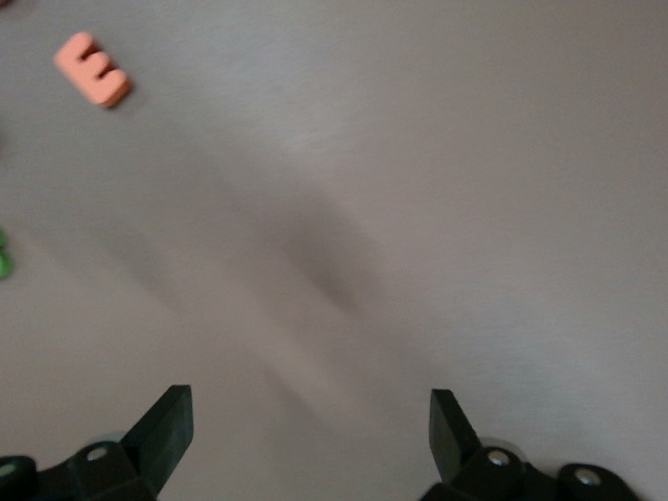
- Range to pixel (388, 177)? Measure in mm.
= 212
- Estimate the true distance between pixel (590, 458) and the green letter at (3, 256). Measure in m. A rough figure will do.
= 0.35
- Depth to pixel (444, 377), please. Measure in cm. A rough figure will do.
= 23
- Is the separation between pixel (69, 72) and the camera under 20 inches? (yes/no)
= Yes
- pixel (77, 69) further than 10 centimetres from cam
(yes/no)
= Yes
